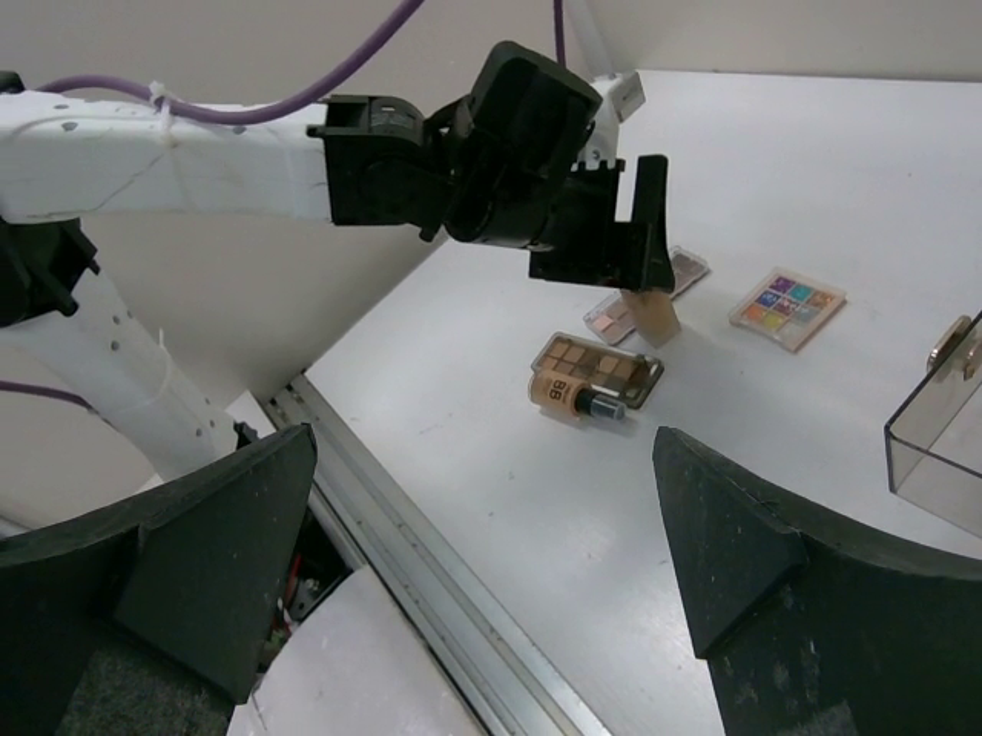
the makeup at <568, 394> offset from the gripper tips along pointing direction ... 24.9 cm.
the makeup at <568, 394> lateral displacement from the gripper axis ... Right: 6.2 cm.
